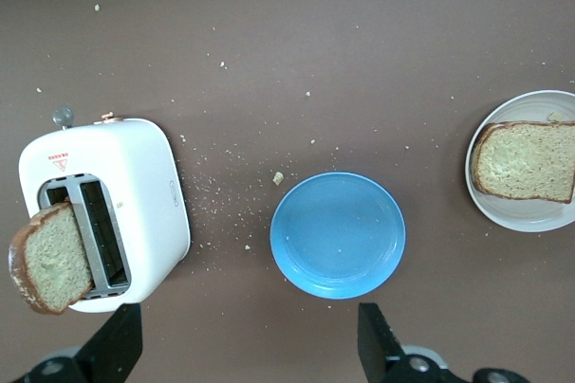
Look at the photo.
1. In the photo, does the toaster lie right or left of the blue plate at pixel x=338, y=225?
Left.
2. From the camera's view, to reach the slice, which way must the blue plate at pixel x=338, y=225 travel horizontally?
Left.
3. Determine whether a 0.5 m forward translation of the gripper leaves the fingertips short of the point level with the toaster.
No.
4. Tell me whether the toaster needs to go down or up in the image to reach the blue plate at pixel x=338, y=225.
Down.
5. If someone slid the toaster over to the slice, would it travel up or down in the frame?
Down.
